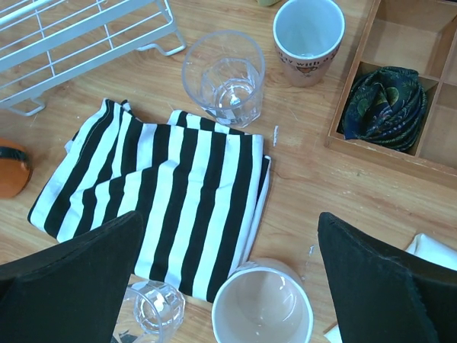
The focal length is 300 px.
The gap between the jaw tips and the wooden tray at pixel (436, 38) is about 36cm.
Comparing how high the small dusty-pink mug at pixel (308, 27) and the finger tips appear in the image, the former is higher.
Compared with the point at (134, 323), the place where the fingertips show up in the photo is higher.
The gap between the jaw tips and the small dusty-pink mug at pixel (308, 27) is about 27cm.
